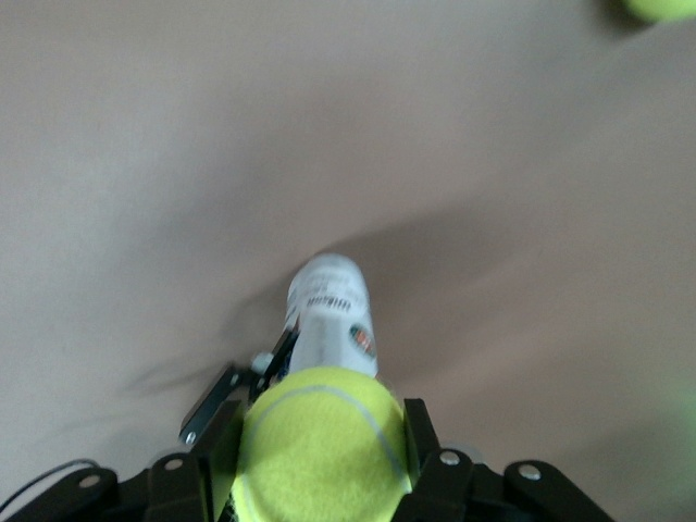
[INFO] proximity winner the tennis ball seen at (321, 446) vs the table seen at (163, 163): the tennis ball
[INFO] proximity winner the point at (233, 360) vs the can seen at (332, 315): the can seen at (332, 315)
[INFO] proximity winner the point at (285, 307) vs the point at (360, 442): the point at (360, 442)
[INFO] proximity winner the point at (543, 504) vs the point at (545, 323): the point at (543, 504)
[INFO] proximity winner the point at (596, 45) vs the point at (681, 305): the point at (596, 45)
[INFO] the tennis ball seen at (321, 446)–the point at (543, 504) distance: 5.9 cm
